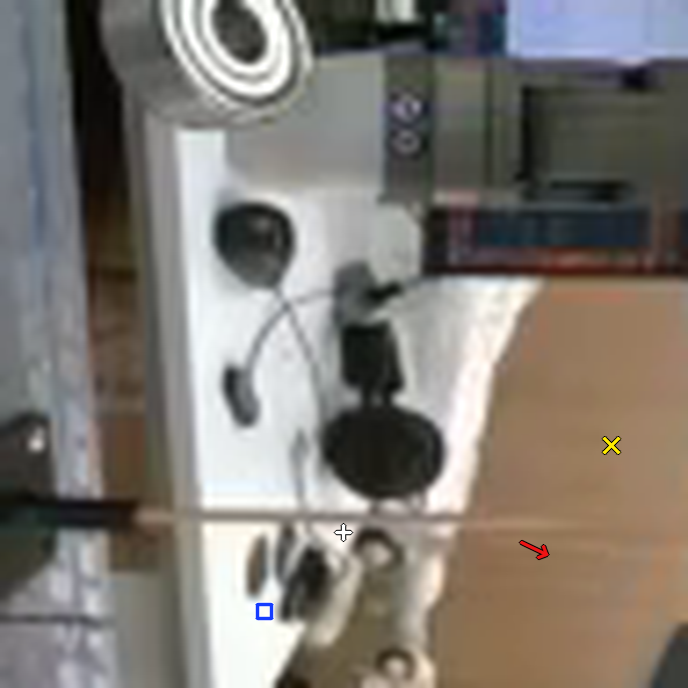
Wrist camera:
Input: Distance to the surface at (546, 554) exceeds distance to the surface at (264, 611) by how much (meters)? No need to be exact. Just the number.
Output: 1.9
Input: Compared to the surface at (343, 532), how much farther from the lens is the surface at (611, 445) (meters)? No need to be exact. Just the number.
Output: 1.5
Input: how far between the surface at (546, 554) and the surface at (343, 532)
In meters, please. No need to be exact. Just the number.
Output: 1.7
